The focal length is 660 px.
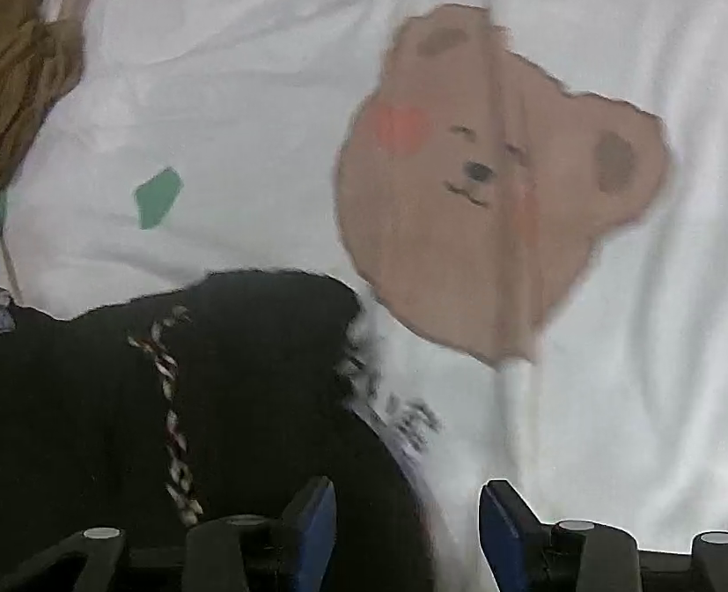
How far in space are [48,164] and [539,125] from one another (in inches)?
17.25

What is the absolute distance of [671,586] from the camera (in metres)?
0.085

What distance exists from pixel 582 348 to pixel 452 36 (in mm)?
233

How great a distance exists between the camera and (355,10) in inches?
18.08

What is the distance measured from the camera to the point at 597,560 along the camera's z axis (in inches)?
3.33

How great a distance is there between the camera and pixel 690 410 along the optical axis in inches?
9.28

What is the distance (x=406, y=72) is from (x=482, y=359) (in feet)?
0.677

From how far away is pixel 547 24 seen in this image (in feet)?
1.210

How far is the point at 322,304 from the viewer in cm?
28.8

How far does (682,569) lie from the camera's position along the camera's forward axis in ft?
0.283

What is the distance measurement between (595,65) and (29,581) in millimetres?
358

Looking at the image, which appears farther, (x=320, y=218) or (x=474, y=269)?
(x=320, y=218)

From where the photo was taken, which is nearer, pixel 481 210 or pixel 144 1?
pixel 481 210

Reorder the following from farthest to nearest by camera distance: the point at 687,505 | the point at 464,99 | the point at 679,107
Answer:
the point at 464,99, the point at 679,107, the point at 687,505

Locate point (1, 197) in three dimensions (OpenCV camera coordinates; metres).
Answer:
(-0.348, -0.098, 0.556)

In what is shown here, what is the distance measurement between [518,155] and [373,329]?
0.387 feet

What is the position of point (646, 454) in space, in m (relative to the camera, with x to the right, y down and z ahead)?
(0.110, 0.061, 0.236)

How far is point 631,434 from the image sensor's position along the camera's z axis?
0.242 meters

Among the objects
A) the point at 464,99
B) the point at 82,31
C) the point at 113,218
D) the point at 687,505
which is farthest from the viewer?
the point at 82,31

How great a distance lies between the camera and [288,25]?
48.6 centimetres

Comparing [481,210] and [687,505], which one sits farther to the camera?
[481,210]

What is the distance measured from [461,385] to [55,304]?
323mm

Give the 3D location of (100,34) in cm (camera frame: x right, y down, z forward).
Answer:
(-26.5, -26.1, 58.2)
